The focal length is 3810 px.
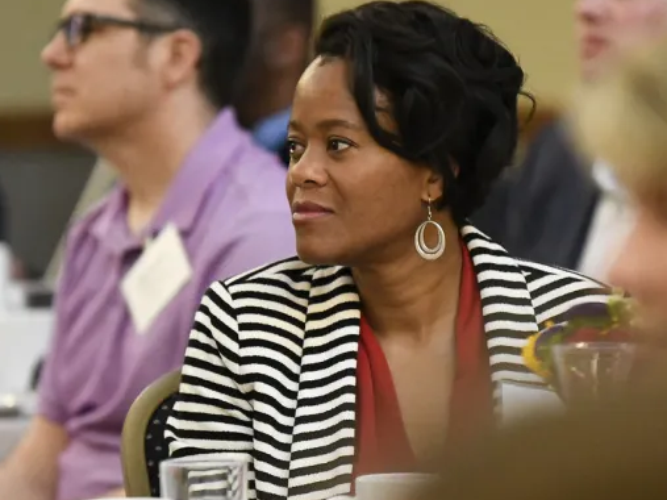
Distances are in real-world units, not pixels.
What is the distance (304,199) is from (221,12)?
2626 millimetres

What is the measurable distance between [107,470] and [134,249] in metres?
0.54

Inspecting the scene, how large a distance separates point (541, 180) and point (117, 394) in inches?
96.4

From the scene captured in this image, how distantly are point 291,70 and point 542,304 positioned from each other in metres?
4.55

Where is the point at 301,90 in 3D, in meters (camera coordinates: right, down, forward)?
(-0.04, -0.22, 5.23)

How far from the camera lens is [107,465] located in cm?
702

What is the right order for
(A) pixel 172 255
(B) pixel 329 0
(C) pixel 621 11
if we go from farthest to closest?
(B) pixel 329 0
(C) pixel 621 11
(A) pixel 172 255

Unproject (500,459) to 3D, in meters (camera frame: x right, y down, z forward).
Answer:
(0.06, 0.07, 1.35)

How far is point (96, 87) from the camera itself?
7.62 meters

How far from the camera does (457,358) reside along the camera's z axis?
5086 mm

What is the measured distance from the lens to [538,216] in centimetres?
923

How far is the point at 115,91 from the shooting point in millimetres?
7582

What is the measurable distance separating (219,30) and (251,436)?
2.77 metres

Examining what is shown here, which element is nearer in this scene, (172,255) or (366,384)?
(366,384)

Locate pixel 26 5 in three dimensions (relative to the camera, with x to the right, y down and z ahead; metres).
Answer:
(-1.35, -1.07, 16.80)

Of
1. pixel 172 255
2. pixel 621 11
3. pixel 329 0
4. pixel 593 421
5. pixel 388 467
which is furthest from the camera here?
pixel 329 0

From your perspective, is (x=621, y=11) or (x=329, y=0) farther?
(x=329, y=0)

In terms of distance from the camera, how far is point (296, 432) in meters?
4.93

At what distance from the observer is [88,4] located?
7629 mm

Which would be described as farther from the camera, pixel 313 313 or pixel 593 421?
pixel 313 313

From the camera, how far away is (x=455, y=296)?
5231 mm

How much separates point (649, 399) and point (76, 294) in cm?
620

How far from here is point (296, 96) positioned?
17.4ft
